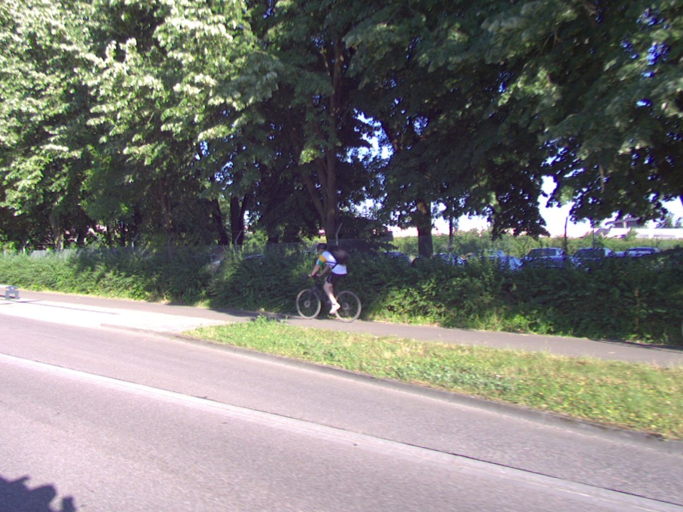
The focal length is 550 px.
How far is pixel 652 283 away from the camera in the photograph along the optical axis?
35.4 feet

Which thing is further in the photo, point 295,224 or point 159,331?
point 295,224

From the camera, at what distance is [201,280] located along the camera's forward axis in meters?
17.3

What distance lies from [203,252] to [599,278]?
11738mm

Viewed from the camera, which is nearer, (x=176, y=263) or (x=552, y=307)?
(x=552, y=307)

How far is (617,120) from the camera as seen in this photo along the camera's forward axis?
743 centimetres

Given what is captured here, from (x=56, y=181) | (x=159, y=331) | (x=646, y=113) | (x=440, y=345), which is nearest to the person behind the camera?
(x=646, y=113)

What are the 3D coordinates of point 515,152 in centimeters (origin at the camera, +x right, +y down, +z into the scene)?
(383, -227, 1312)

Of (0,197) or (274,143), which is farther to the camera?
(0,197)

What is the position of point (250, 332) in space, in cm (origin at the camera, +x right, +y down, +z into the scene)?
(-177, 144, 1060)

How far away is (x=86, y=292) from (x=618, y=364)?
17811 millimetres

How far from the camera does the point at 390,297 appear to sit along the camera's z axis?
43.1ft

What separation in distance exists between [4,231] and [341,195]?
900 inches

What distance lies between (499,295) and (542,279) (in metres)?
0.92

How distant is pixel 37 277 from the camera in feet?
72.4

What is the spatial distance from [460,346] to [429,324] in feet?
10.6

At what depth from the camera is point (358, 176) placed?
17643 mm

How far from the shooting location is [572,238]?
1273 centimetres

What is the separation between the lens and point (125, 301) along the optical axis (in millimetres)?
17571

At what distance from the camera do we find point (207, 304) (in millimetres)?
16215

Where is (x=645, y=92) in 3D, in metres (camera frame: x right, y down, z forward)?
(3.58, -1.90, 7.23)

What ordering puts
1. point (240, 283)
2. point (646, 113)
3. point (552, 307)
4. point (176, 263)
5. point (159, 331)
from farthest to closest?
point (176, 263)
point (240, 283)
point (552, 307)
point (159, 331)
point (646, 113)

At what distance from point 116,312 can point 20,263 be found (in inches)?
492
